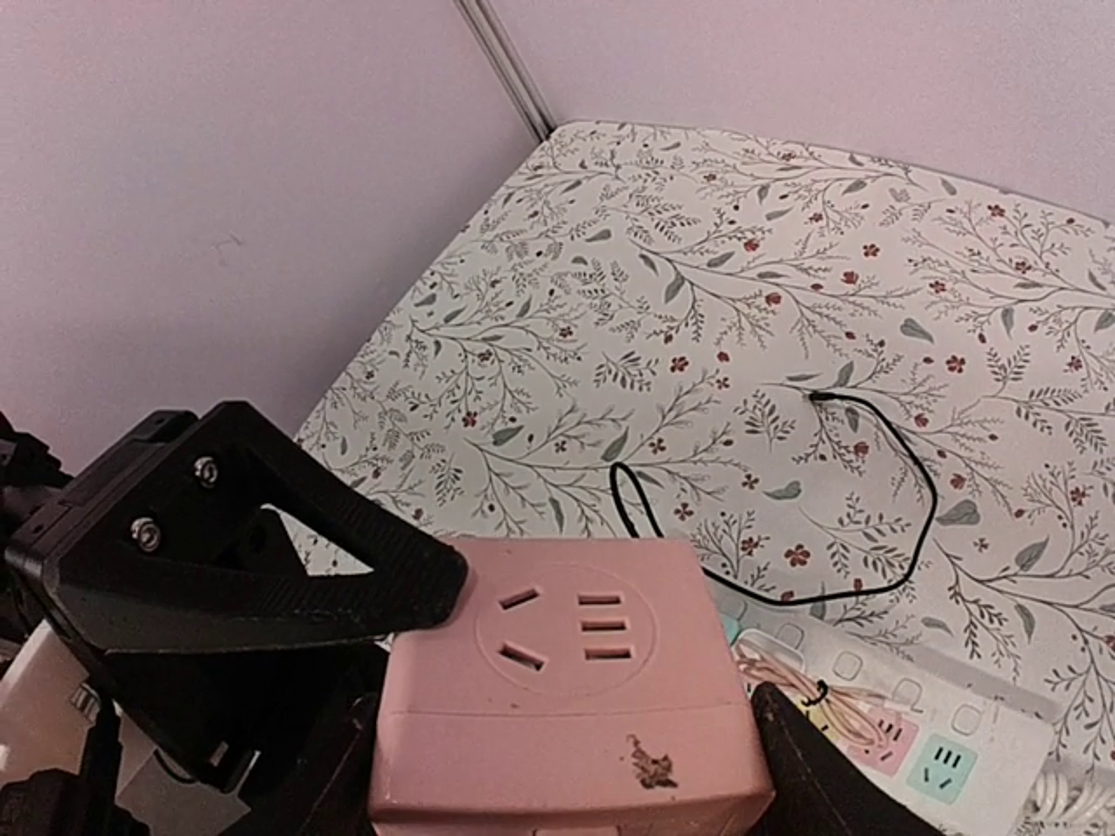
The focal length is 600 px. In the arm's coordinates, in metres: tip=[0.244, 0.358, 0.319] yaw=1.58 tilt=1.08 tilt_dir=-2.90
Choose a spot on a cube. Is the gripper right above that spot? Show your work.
Cube: at (575, 680)
Going straight down, the gripper lands at: (567, 720)
Offset right in the picture: about 0.007 m
Offset up in the picture: about 0.005 m
Picture right, in the arm's axes = (cos(yaw), sin(yaw)) = (cos(1.58), sin(1.58)) = (-0.009, 1.000)
Picture up, in the arm's axes = (-sin(yaw), cos(yaw)) = (-1.000, -0.009)
Move = offset right * picture right + offset up * picture up = 0.007 * (-0.009, 1.000) + 0.005 * (-1.000, -0.009) = (-0.005, 0.007) m
Goal = tip + move = (0.244, 0.358) + (-0.005, 0.007) = (0.239, 0.365) m
Distance to move = sqrt((-0.005)^2 + 0.007^2) = 0.009 m
Lined up (within 0.02 m)? 0.009 < 0.02, so yes
